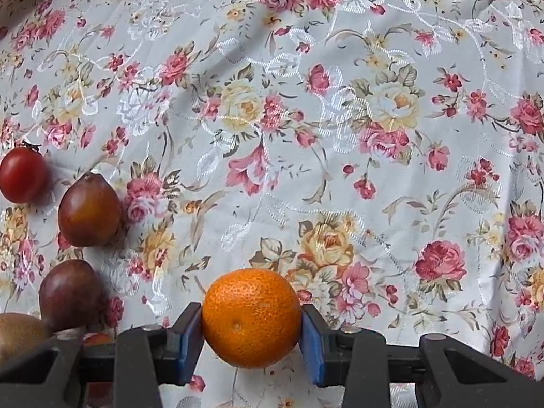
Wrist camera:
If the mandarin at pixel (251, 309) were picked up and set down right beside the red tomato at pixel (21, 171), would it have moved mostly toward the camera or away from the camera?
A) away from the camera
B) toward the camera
A

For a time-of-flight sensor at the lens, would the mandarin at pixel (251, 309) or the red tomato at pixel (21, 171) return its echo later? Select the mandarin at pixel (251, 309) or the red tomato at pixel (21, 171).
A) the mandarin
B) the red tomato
B

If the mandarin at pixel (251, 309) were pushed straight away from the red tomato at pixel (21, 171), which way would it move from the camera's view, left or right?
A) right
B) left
A

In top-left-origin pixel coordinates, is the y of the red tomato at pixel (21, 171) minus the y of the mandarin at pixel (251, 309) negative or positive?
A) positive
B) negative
B

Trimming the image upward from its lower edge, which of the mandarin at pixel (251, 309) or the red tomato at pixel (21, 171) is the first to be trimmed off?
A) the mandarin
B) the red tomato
A

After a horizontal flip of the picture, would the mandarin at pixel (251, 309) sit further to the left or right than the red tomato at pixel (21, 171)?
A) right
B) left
B

